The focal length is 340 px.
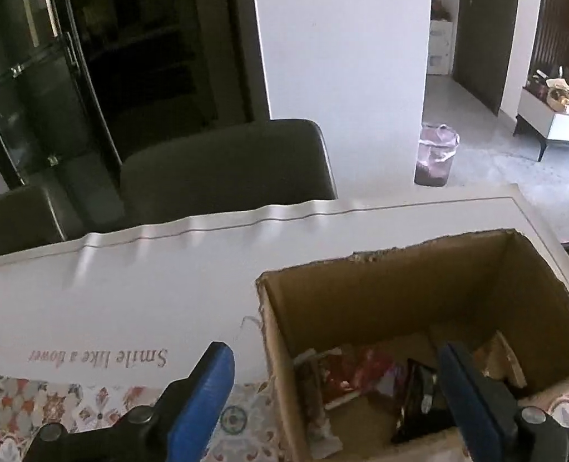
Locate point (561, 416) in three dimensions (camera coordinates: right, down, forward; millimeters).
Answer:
(296, 201, 239)

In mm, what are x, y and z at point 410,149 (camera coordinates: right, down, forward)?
(524, -357, 1361)

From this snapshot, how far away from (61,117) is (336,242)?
1447mm

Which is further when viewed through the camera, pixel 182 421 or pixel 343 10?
pixel 343 10

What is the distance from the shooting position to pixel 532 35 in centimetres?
154.9

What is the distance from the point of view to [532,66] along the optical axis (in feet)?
5.483

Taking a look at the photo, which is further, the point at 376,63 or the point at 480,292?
the point at 376,63

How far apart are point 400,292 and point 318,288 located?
79 mm

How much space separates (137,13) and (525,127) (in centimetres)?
239.3

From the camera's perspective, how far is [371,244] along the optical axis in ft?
1.540

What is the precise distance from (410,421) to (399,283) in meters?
0.136

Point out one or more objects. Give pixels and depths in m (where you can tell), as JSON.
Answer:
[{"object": "grey chair", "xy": [229, 170], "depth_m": 0.560}, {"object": "white pillar", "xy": [341, 4], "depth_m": 0.946}, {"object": "open cardboard box", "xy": [285, 382]}, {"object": "table", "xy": [118, 304], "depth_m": 0.455}]

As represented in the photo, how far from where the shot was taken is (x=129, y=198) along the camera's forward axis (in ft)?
1.851

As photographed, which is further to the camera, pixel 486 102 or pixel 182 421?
pixel 486 102

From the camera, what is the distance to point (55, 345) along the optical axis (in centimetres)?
41.6

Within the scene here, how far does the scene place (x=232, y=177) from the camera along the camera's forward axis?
562 mm

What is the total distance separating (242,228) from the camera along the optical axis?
1.739ft

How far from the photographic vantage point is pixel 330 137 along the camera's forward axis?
1.309 metres
